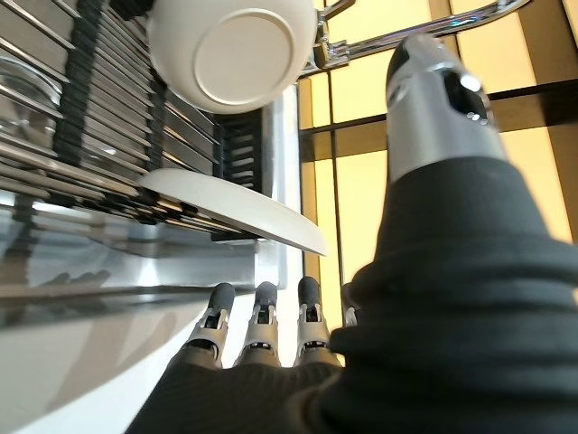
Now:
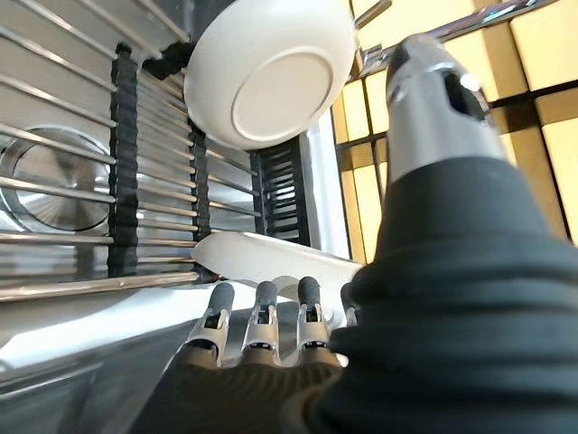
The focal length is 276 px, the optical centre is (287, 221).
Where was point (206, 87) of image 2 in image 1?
[169, 31]
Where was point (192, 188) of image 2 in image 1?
[147, 133]
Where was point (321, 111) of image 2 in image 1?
[283, 84]
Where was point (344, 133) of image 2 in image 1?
[309, 120]
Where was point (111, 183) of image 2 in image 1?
[59, 99]
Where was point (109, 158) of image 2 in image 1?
[61, 75]
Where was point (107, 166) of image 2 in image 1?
[57, 83]
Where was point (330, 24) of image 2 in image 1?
out of view
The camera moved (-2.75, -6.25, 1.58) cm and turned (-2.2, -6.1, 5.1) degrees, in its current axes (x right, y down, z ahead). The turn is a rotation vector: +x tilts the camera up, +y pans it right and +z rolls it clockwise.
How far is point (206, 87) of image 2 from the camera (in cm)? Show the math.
In image 1: (169, 31)
Lens distortion: small
Corrected for the turn = (169, 31) rotated by (2.2, 6.1, -5.1) degrees = (183, 33)
Parallax in y = 33 - 87 = -54 px
Pixels from centre = 33 - 221 = -188 px
Depth = (focal length * move down - pixels from centre * move ahead) / parallax = (276 * (-6.25) - (-188) * 1.58) / (-54) = (-1725 - (-297.04)) / (-54) = -1427.96 / (-54) = 26.4 cm
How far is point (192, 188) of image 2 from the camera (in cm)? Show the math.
In image 1: (147, 133)
Lens distortion: small
Corrected for the turn = (147, 133) rotated by (2.2, 6.1, -5.1) degrees = (173, 137)
Parallax in y = 137 - 188 = -51 px
Pixels from centre = 137 - 221 = -84 px
Depth = (focal length * move down - pixels from centre * move ahead) / parallax = (276 * (-6.25) - (-84) * 1.58) / (-51) = (-1725 - (-132.72)) / (-51) = -1592.28 / (-51) = 31.2 cm
